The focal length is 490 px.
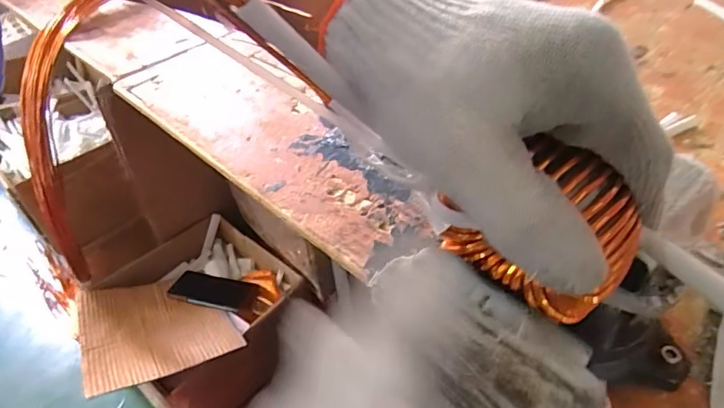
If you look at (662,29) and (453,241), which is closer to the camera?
(453,241)

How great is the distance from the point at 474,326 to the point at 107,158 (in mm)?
960

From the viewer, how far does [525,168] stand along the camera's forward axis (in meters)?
0.164

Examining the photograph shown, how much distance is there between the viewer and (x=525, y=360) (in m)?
0.189

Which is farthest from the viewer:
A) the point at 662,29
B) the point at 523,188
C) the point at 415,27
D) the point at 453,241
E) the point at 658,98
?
the point at 662,29

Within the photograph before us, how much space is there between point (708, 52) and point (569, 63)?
0.577 m

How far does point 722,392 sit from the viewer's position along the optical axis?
0.976 ft

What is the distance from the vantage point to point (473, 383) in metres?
0.195

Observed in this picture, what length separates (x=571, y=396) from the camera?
0.178m

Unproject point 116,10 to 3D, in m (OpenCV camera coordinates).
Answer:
(-0.442, -0.348, 0.878)

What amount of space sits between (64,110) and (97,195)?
363 mm

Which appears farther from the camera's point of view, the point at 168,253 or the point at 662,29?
the point at 168,253

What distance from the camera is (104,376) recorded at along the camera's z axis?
743 mm

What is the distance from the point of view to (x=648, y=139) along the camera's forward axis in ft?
0.569

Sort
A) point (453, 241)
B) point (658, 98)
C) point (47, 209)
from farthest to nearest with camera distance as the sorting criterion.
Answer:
point (47, 209) → point (658, 98) → point (453, 241)

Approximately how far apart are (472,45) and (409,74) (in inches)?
0.95

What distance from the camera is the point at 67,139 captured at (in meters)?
1.015

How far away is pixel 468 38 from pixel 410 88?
0.087ft

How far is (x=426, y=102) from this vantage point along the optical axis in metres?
0.174

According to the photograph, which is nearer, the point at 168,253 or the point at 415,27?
the point at 415,27

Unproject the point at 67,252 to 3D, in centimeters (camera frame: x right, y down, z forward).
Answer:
(-54.0, 8.8, 89.4)

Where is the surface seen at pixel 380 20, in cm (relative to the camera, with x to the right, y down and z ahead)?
(0.7, -7.0, 18.7)

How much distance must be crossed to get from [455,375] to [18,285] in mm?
1503
